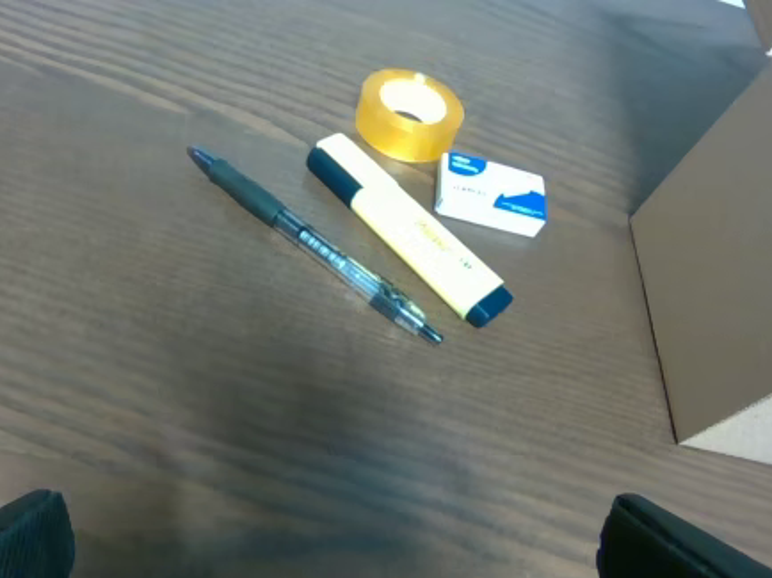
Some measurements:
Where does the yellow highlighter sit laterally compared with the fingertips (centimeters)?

Right: 4.1 centimetres

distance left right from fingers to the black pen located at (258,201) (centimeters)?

Left: 3.2 centimetres

